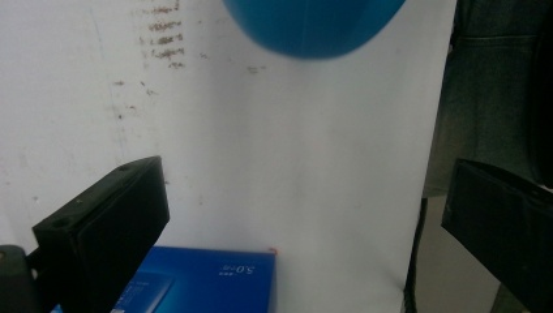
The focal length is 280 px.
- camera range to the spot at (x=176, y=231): 30.9 centimetres
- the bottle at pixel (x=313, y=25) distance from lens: 23.4 centimetres
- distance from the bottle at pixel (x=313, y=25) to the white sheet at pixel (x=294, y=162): 12.2 centimetres
